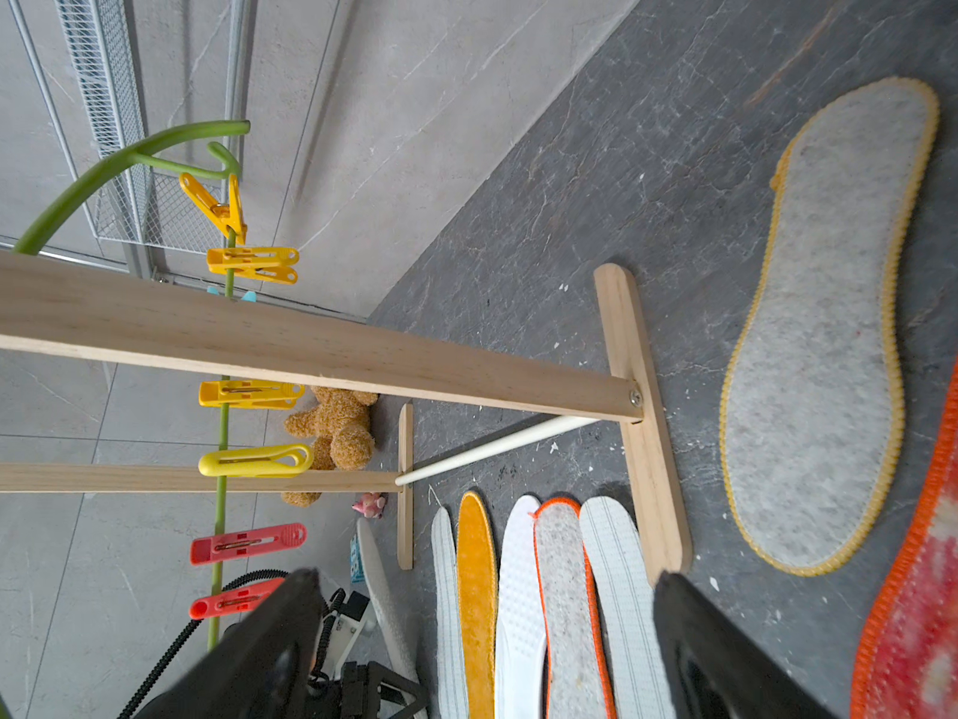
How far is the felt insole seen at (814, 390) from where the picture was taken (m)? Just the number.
0.207
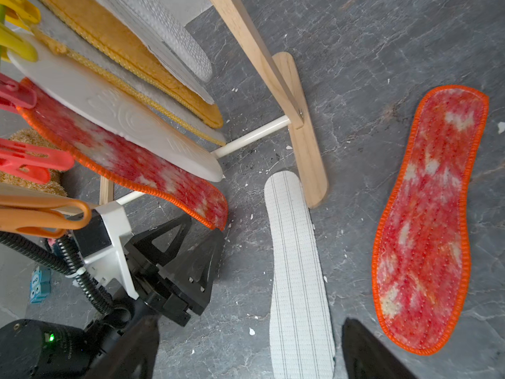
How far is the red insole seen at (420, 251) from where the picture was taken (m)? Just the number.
0.226
